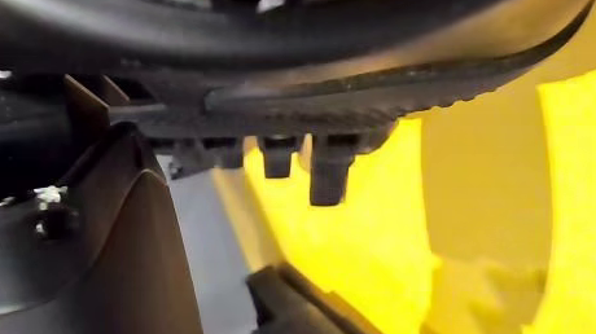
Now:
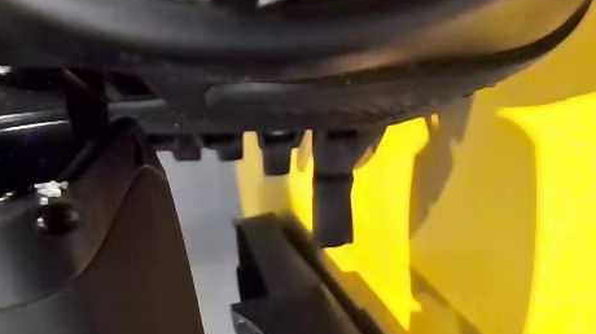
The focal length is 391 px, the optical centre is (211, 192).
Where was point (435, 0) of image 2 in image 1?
on the gripper
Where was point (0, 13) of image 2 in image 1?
on the gripper
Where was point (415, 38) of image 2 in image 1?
on the gripper
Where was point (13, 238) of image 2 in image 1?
on the gripper
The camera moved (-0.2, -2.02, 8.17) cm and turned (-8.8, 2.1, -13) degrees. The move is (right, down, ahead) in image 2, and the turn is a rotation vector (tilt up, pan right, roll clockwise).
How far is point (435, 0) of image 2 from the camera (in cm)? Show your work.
In image 1: it moves with the camera, so can't triangulate
Depth by eye ≈ 5.0 cm
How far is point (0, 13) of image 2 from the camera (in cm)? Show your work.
In image 1: it moves with the camera, so can't triangulate
Depth by eye ≈ 4.9 cm
